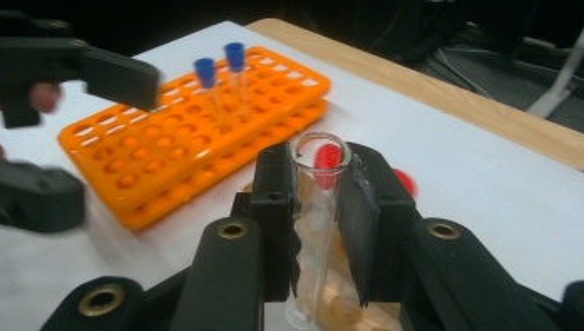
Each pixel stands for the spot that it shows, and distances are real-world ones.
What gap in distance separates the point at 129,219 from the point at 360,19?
1503 mm

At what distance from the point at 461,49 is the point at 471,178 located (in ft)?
5.892

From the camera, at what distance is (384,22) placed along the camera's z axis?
151.2cm

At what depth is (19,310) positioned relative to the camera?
9.79 inches

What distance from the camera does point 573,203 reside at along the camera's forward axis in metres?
0.315

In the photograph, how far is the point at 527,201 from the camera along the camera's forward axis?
1.041ft

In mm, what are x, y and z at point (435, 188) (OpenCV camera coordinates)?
(128, 20, 329)

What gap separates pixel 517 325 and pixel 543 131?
17.67 inches

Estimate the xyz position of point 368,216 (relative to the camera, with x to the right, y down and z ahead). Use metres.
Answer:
(0.016, 0.011, 0.078)

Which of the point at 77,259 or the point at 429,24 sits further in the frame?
the point at 429,24

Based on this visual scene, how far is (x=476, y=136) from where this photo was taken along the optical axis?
1.250 ft

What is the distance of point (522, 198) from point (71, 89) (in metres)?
0.520

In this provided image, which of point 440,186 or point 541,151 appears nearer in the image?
point 440,186

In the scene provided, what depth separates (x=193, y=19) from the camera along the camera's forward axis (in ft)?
4.265

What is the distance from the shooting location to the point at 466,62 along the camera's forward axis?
5.810ft

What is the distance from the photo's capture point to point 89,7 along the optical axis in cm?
97.9

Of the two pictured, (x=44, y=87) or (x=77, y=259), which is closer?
(x=44, y=87)
